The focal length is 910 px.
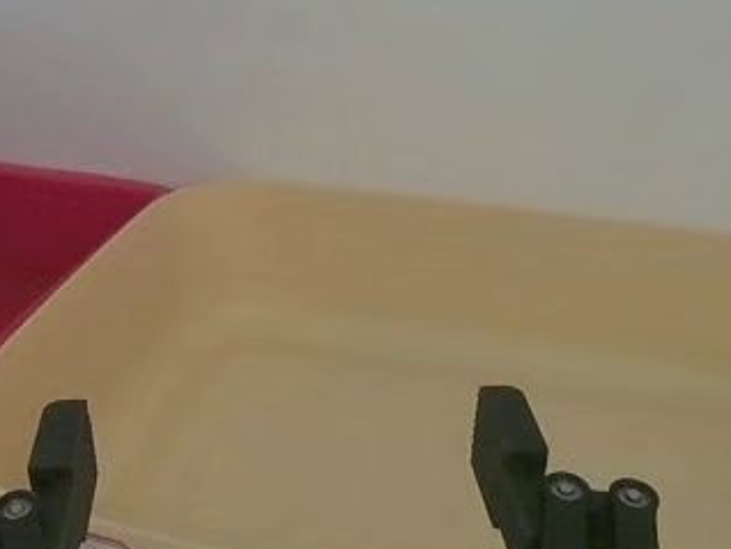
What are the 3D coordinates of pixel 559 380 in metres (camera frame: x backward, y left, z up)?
(-0.436, -0.089, -0.049)

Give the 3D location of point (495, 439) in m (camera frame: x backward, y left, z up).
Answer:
(-0.169, -0.023, -0.030)

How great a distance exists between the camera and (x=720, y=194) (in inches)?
15.76

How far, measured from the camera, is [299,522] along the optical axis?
352 mm

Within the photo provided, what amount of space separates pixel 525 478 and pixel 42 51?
0.376 meters

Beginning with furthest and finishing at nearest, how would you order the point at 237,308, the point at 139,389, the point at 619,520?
the point at 237,308
the point at 139,389
the point at 619,520

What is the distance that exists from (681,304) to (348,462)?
165mm

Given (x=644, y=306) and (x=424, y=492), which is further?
(x=644, y=306)

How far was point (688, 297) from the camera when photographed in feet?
1.377

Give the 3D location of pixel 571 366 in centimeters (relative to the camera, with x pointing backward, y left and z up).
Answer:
(-44.0, -9.5, -4.3)

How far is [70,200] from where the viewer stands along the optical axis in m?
0.456

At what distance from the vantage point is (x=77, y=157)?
0.468 meters

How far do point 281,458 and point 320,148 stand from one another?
0.491 ft

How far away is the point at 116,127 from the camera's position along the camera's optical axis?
1.496 feet

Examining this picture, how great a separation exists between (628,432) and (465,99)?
161 mm

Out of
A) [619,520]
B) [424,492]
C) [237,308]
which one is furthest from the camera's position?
[237,308]

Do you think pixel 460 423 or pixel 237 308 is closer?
pixel 460 423

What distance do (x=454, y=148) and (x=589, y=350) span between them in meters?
0.114

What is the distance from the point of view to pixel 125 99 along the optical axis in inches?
17.65

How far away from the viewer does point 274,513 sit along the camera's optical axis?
35.5cm

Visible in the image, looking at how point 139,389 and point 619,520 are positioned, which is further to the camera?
point 139,389

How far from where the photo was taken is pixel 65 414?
16.3cm

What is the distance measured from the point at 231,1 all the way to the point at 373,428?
8.14 inches
